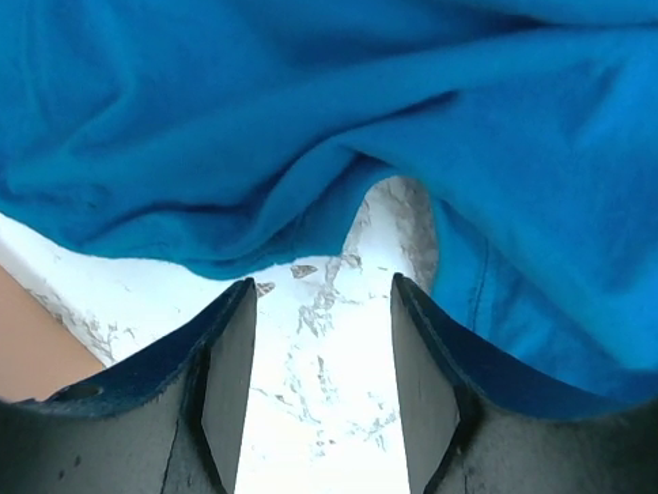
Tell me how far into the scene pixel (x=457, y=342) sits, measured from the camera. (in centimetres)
Close to 9.6 centimetres.
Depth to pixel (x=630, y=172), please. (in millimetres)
Estimated at 139 millimetres.
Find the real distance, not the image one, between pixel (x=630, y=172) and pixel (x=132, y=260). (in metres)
My estimate is 0.165 metres.
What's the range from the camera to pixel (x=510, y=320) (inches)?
It's roughly 6.7 inches from the lens.
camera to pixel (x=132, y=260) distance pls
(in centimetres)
19.7 centimetres.
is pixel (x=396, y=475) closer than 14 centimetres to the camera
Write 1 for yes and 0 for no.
0
